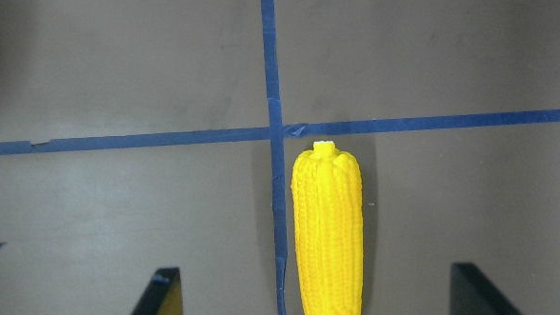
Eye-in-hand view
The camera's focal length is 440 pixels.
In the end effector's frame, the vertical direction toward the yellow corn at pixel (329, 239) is down.
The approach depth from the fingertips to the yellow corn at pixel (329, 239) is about 6 inches.
